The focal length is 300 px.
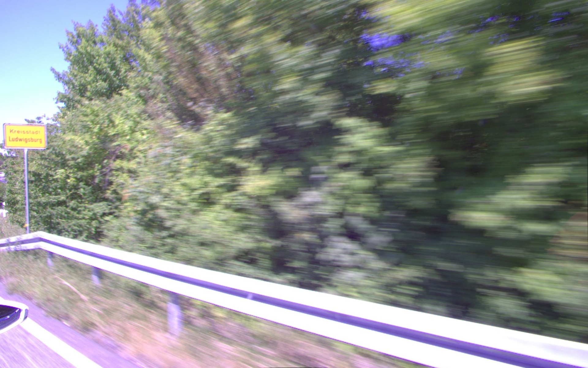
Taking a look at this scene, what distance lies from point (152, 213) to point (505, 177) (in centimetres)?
546

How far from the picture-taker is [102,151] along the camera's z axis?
28.4 ft

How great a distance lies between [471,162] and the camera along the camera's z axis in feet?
10.4

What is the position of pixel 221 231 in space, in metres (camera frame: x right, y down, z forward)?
(-0.84, 0.46, 3.45)

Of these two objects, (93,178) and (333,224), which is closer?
(333,224)

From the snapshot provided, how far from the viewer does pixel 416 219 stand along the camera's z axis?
11.5 ft

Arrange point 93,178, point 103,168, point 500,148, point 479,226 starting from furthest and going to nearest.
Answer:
1. point 93,178
2. point 103,168
3. point 500,148
4. point 479,226

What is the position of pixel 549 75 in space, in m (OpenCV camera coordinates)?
(1.62, -0.70, 1.91)

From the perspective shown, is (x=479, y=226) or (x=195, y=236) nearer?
(x=479, y=226)

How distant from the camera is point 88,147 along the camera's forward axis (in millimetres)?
7903

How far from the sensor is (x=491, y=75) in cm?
201

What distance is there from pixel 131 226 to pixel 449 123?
5.45 metres

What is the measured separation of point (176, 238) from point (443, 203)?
4.35 m

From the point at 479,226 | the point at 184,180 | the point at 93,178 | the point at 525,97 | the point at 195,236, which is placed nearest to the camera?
the point at 525,97

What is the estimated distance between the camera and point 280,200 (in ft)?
11.3

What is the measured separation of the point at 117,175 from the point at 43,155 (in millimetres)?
3645

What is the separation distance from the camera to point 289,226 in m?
3.41

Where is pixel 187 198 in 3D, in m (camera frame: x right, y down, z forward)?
(-1.63, 0.14, 4.62)

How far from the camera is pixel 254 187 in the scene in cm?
342

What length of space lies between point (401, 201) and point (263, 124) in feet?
6.84

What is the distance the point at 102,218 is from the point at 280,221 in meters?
6.77

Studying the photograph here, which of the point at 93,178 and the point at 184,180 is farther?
the point at 93,178

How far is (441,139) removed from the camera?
11.8ft
